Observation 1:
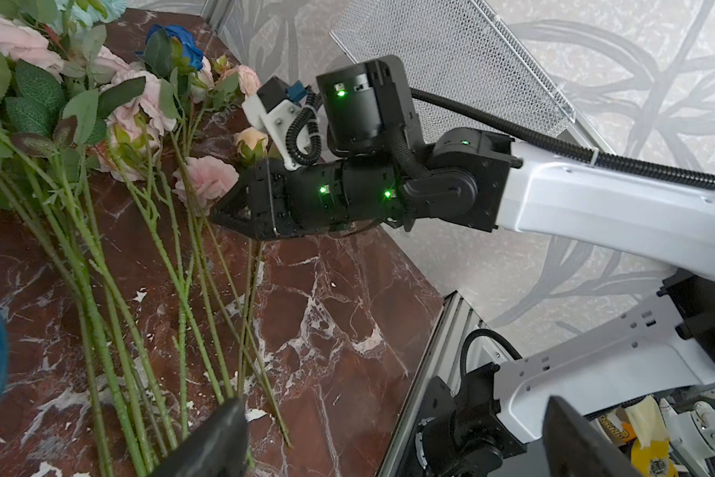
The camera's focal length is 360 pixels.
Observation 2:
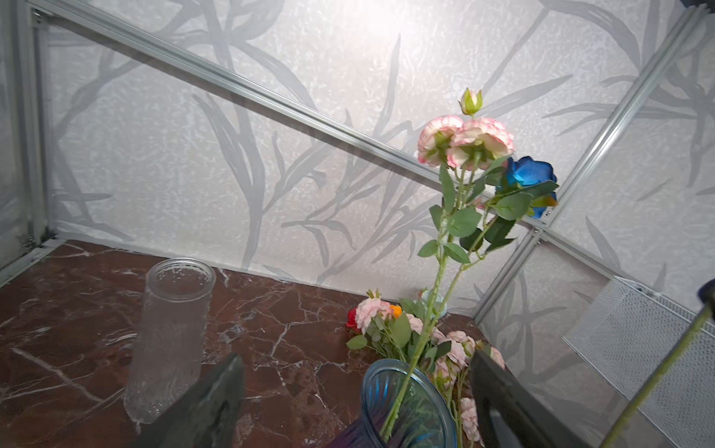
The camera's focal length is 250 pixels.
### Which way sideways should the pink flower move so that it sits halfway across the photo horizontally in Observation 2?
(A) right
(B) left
B

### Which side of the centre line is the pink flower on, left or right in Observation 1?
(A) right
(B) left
B

